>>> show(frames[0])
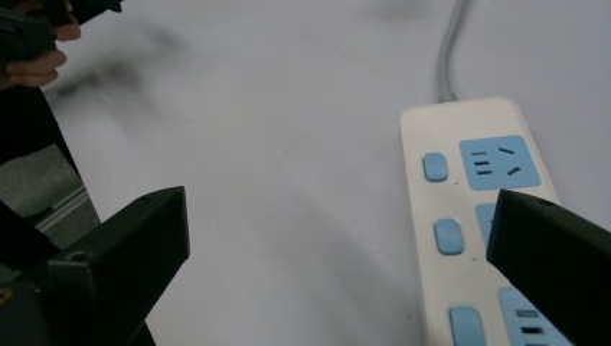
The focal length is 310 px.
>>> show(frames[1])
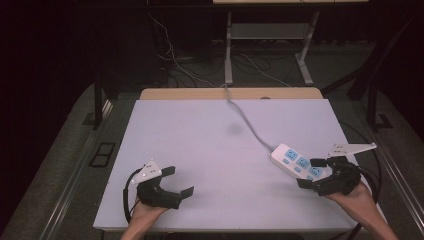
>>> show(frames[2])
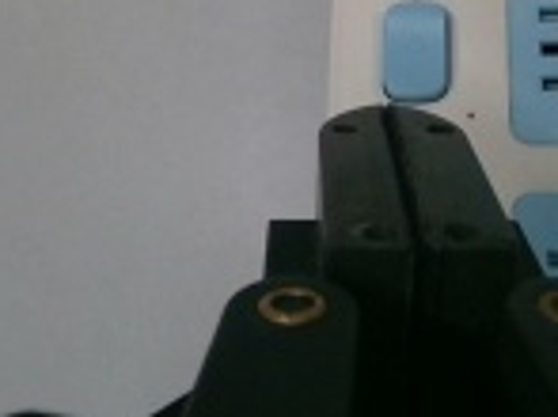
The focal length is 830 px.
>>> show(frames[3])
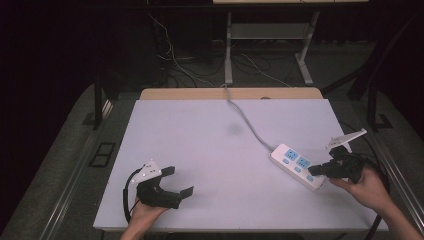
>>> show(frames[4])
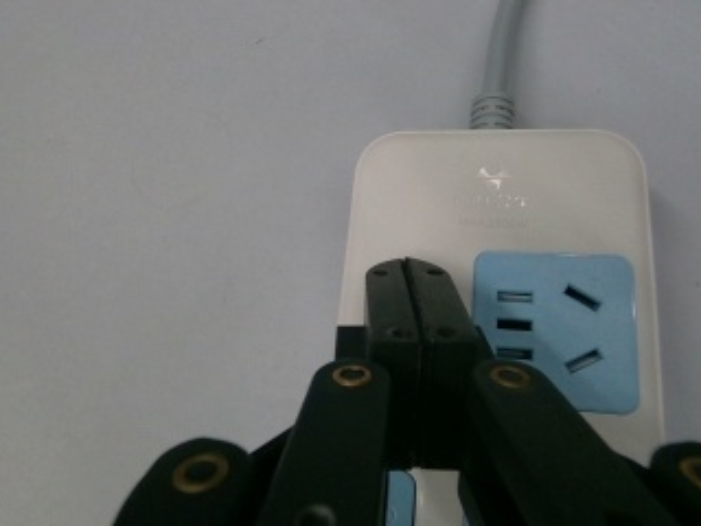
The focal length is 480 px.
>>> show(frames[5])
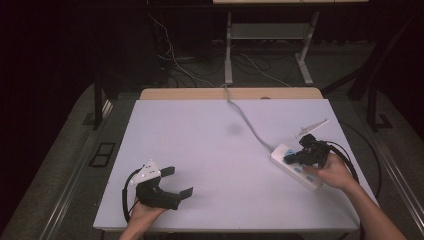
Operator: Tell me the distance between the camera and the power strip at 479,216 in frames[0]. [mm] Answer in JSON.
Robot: {"value_mm": 158}
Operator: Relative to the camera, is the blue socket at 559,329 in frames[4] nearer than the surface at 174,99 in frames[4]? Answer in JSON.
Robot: {"value": true}
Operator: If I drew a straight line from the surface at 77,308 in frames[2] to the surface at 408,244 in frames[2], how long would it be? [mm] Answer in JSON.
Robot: {"value_mm": 118}
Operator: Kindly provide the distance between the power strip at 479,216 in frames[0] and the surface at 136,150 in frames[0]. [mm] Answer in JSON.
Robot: {"value_mm": 293}
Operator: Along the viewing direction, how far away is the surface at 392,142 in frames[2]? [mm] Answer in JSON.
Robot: {"value_mm": 100}
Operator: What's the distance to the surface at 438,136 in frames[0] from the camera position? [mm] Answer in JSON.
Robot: {"value_mm": 190}
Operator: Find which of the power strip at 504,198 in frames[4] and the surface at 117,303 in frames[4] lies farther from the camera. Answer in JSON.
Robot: {"value": "surface at 117,303 in frames[4]"}
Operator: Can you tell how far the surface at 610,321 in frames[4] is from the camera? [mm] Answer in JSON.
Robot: {"value_mm": 101}
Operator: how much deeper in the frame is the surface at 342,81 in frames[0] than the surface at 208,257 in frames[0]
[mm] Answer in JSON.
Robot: {"value_mm": 58}
